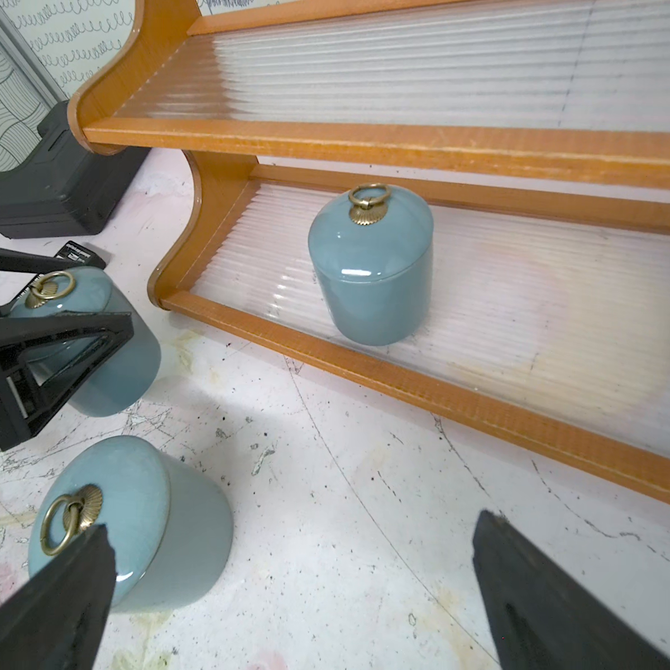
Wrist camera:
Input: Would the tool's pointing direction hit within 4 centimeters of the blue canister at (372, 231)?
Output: no
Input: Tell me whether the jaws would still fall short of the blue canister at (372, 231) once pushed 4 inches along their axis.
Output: yes
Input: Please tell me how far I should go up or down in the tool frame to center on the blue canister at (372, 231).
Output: 3.9 centimeters up
